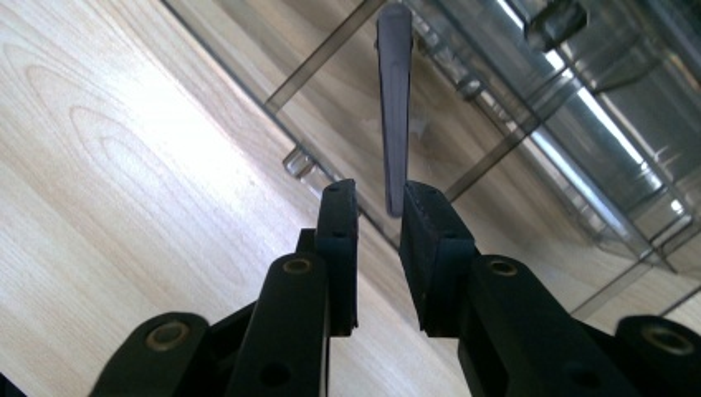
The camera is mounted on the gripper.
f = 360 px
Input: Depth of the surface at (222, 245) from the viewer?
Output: The surface at (222, 245) appears at a camera distance of 18.6 centimeters.
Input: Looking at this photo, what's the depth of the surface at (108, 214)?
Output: The distance between the lens and the surface at (108, 214) is 18.7 centimeters.
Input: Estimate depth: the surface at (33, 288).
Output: The depth of the surface at (33, 288) is 19.3 centimeters.
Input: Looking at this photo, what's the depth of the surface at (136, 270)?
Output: From the lens, the surface at (136, 270) is about 18.9 centimeters away.
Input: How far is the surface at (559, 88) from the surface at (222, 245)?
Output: The direct distance between the surface at (559, 88) and the surface at (222, 245) works out to 18.5 centimeters.
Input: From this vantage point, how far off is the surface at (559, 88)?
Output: Judging by eye, the surface at (559, 88) is 17.3 centimeters from the camera.
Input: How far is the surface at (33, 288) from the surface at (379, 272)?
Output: The surface at (379, 272) lies at a distance from the surface at (33, 288) of about 18.7 centimeters.
